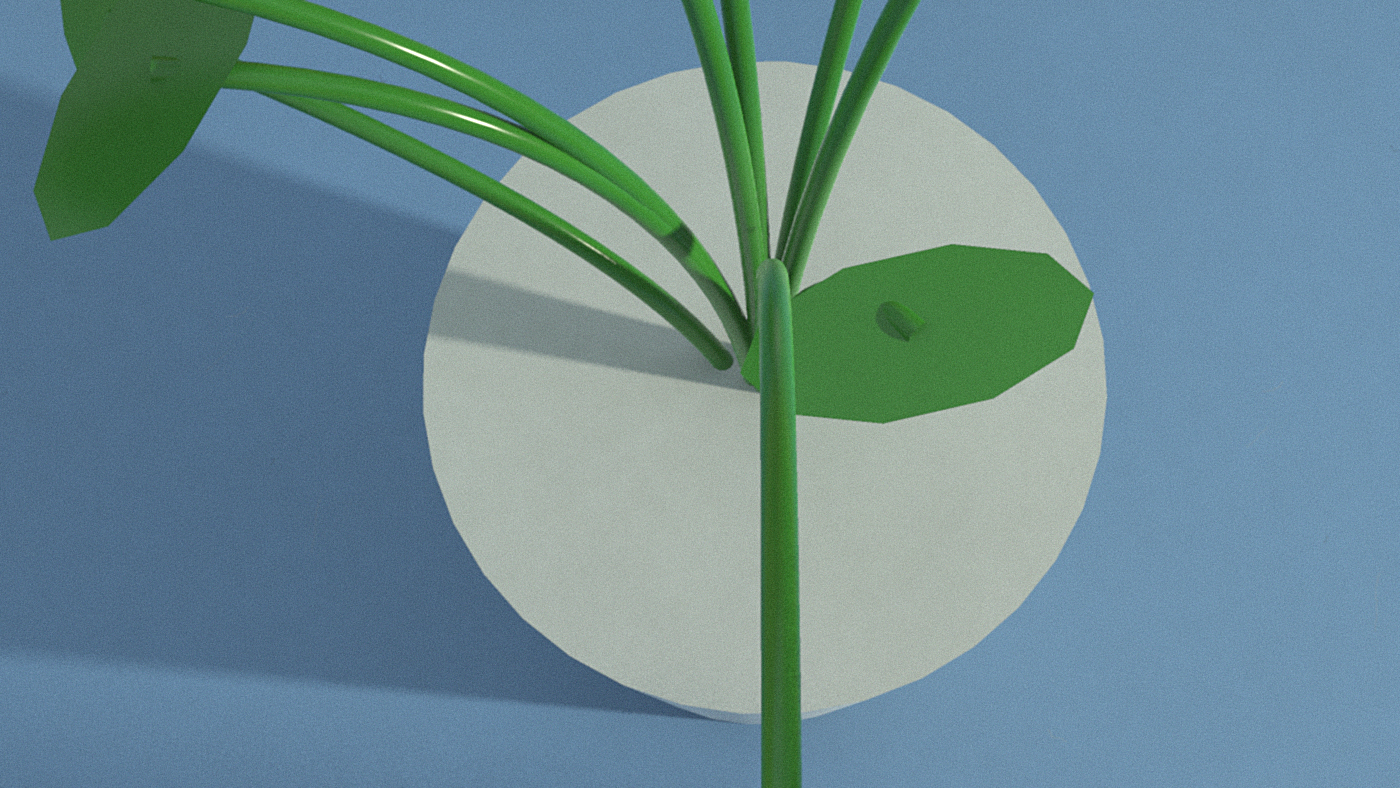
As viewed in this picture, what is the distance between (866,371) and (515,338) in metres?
0.11

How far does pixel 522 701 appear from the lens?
0.60 meters

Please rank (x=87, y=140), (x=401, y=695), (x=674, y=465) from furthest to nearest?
(x=401, y=695)
(x=674, y=465)
(x=87, y=140)

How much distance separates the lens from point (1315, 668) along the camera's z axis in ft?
1.97

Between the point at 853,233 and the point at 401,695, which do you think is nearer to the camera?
the point at 853,233

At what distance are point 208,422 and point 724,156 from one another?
238 mm

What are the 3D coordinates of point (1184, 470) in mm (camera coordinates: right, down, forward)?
(105, 17, 615)

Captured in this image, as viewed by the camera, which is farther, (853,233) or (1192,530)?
(1192,530)

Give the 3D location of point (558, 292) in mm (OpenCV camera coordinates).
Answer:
(-26, -18, 512)

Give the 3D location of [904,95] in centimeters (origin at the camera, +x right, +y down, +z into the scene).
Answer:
(3.8, -5.5, 52.2)

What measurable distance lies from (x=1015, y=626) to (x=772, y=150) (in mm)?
138

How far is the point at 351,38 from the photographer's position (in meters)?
0.38

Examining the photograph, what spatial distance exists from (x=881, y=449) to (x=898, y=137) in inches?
2.34

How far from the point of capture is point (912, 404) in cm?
41.4

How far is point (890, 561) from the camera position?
49.7cm

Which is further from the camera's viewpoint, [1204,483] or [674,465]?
[1204,483]

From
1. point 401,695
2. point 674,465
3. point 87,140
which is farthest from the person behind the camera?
point 401,695

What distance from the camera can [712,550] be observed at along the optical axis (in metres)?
0.50

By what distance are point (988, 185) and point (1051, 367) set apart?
0.04 m

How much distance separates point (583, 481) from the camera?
1.646 ft

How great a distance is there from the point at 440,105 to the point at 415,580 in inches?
9.19

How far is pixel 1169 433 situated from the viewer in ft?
2.02

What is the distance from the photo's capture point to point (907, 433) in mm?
504
